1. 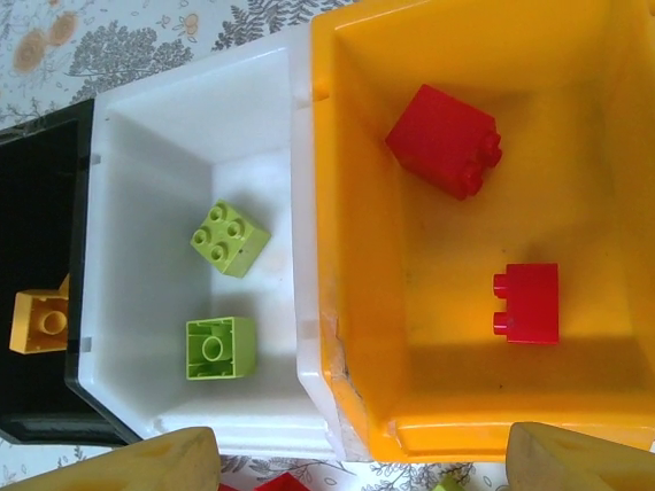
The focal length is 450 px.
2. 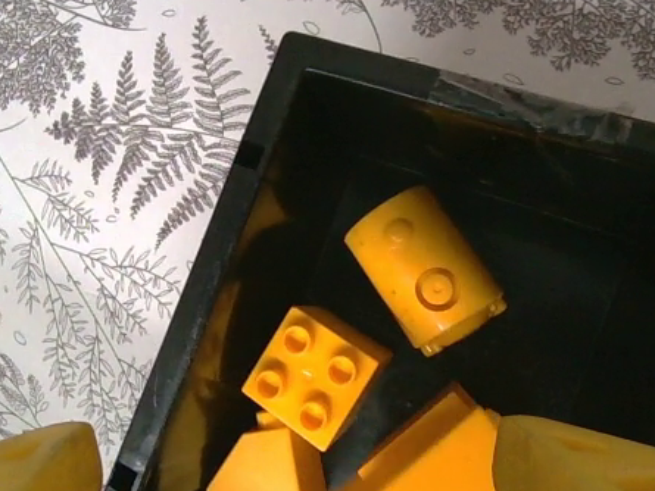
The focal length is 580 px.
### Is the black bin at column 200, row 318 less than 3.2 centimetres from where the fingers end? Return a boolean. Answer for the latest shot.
False

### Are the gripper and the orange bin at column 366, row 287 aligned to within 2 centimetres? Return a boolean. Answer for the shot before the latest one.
True

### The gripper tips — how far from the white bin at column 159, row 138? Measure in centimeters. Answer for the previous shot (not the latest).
Distance from the claw tips to the white bin at column 159, row 138 is estimated at 21.0 centimetres.

